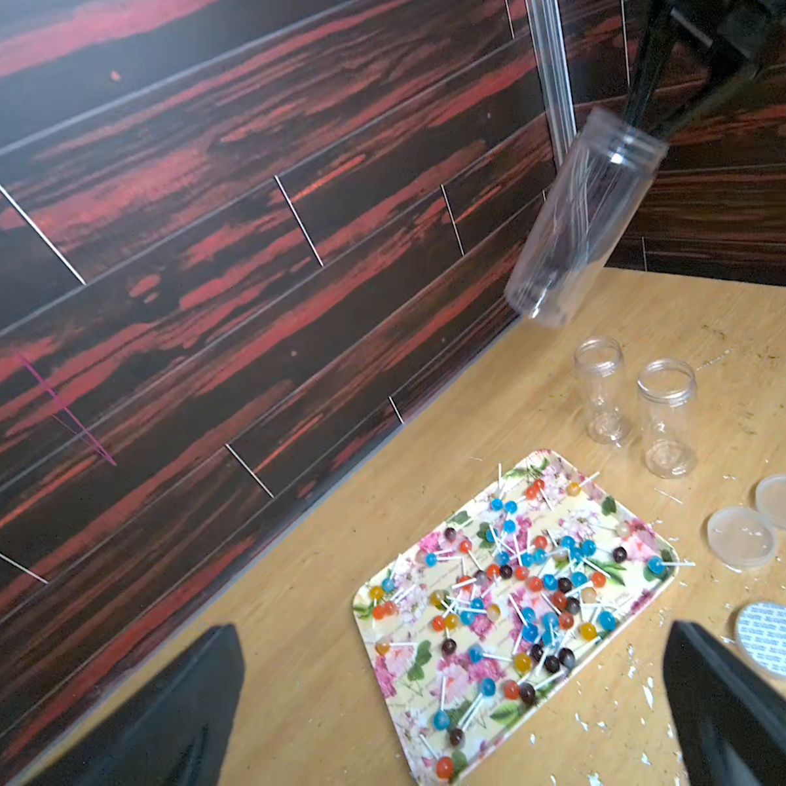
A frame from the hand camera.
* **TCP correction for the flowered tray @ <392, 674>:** Left: 5.2 centimetres, down: 33.4 centimetres.
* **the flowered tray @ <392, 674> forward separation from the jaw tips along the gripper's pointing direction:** 20.9 centimetres.
